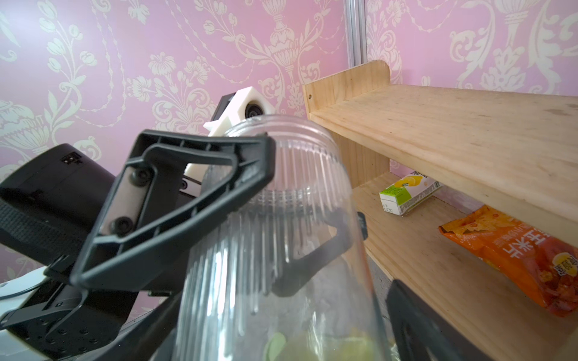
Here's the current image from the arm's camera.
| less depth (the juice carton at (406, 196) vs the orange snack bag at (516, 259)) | The orange snack bag |
